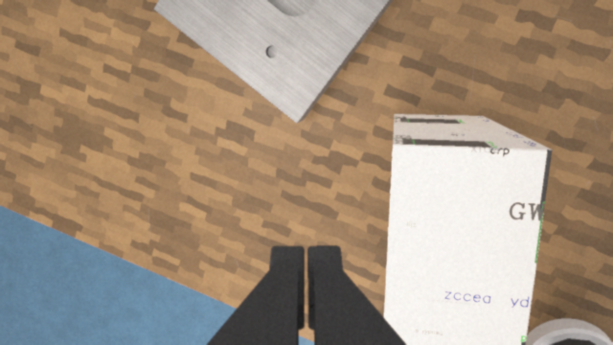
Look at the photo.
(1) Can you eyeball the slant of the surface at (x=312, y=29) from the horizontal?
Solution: 0 deg.
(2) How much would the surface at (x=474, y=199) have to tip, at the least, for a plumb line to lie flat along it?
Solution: 90 deg.
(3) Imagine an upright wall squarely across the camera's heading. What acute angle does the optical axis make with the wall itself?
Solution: 17 deg.
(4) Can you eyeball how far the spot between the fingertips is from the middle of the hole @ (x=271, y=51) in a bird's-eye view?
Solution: 11.7 centimetres.
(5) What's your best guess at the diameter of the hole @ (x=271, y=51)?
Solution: 1.1 centimetres.
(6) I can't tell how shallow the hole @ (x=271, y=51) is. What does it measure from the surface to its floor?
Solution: 0.7 centimetres.
